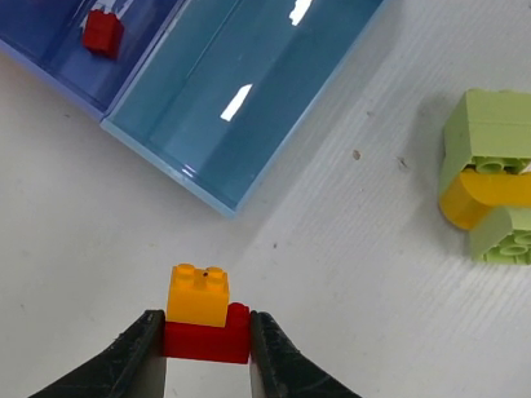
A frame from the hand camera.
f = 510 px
Which is physically smaller: the orange lego at x=198, y=299, or the small red lego at x=102, y=32?
Answer:
The orange lego
where is the small red lego at x=102, y=32 relative to the lime-green brick at x=513, y=234 in camera left/right, up/down, forward/back terms? Answer in centimeters.
Answer:
Left: 21.2 centimeters, up: 11.4 centimeters, forward: 2.9 centimeters
Considering only the image's vertical axis, to reach the lime-green brick at x=513, y=234, which way does the orange lego at x=198, y=299 need to move?
Answer:
Up
